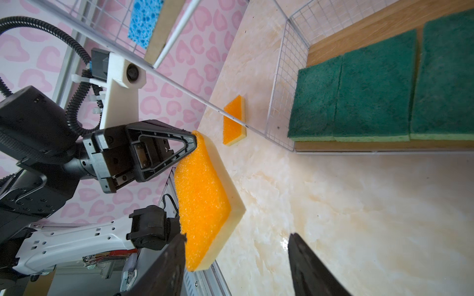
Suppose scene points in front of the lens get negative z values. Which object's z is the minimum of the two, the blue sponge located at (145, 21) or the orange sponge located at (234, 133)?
The orange sponge
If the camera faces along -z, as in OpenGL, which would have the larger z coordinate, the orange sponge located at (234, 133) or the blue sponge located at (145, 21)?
The blue sponge
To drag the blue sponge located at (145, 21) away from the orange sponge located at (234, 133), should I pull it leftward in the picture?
Yes
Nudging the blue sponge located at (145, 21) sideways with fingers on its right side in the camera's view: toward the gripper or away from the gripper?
Away from the gripper
